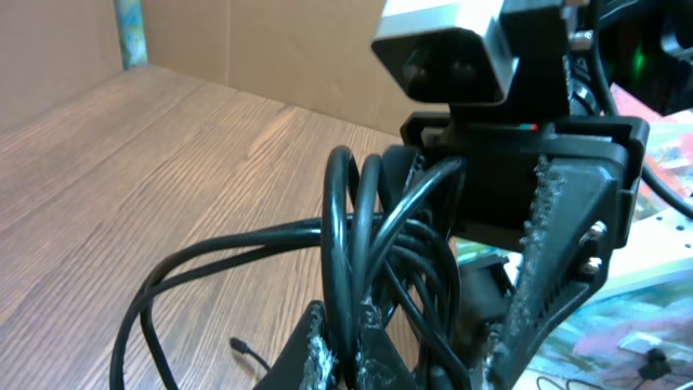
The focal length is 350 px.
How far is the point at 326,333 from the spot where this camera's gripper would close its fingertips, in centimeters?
1.5

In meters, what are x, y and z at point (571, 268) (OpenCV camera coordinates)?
(0.087, 0.028, 0.136)

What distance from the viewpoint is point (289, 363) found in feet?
0.205

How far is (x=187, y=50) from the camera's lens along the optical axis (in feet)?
2.780

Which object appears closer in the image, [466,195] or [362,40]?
[466,195]

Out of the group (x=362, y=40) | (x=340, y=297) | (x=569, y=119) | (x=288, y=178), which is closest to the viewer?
(x=340, y=297)

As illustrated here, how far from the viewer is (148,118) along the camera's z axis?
0.711 m

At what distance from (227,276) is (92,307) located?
0.156m

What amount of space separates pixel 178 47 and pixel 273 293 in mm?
687

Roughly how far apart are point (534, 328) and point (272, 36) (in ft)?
2.679

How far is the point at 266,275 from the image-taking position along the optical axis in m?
0.502

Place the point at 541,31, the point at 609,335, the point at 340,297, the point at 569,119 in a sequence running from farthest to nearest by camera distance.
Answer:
the point at 609,335 → the point at 569,119 → the point at 541,31 → the point at 340,297

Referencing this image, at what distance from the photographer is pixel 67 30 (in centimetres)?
65.8

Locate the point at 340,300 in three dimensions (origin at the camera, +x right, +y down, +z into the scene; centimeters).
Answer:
(-0.2, 2.4, 8.2)

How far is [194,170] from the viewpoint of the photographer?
0.627 metres

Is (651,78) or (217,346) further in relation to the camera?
(217,346)

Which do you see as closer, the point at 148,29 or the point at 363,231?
the point at 363,231

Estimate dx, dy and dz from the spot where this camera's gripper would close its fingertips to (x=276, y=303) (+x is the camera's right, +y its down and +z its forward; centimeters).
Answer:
(-9.4, 11.2, 37.7)

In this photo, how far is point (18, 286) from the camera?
410 mm

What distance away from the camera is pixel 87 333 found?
0.390 metres

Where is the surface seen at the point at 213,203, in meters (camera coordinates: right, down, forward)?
(-0.221, 0.013, 0.580)

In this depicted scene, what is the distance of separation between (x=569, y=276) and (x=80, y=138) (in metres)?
0.757

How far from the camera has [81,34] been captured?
2.274ft

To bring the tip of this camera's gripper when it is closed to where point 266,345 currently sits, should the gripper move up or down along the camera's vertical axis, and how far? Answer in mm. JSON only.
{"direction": "down", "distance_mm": 149}

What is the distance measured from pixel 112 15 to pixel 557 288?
959 millimetres

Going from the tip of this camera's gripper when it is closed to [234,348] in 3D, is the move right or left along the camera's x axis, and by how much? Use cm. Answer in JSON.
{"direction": "left", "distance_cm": 13.3}
